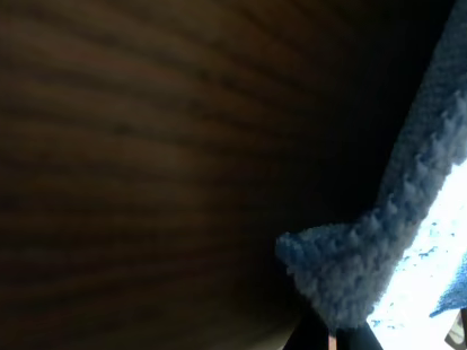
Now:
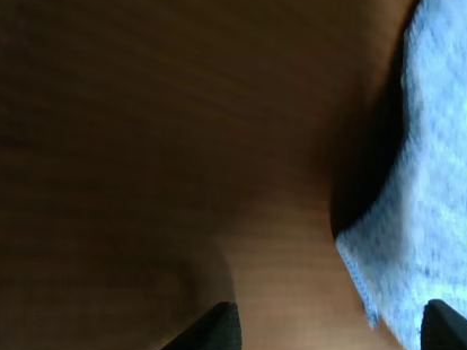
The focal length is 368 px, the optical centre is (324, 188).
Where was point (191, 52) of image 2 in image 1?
out of view
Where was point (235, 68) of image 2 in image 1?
out of view
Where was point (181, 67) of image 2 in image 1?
out of view
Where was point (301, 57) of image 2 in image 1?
out of view
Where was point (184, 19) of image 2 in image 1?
out of view
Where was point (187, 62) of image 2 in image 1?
out of view
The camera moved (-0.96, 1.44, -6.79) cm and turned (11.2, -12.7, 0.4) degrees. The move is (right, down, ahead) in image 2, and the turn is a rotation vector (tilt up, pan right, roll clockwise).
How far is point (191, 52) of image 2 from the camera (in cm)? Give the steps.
Match in image 1: out of view, so can't triangulate
Depth: about 7.7 cm
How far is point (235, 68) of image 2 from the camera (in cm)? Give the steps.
Match in image 1: out of view, so can't triangulate
Depth: about 8.4 cm
